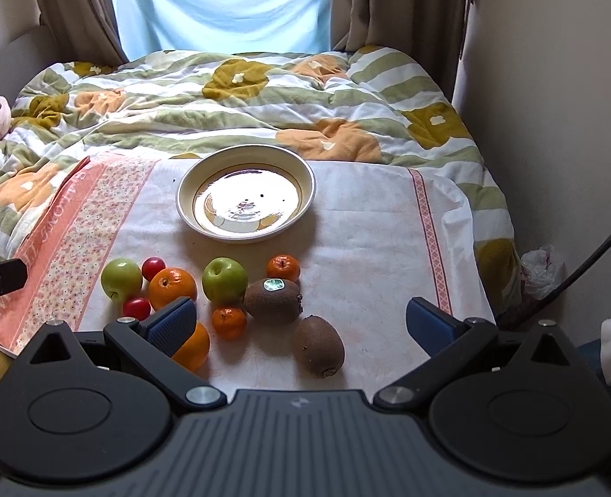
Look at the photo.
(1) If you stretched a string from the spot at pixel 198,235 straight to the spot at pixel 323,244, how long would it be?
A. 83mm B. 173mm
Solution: B. 173mm
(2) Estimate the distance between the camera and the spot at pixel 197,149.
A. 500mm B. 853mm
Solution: B. 853mm
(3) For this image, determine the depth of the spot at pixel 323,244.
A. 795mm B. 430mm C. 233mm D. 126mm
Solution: B. 430mm
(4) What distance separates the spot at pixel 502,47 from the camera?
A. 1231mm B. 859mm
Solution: B. 859mm
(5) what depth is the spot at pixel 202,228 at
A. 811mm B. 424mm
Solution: B. 424mm
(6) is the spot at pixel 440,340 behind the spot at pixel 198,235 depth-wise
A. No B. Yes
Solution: A. No
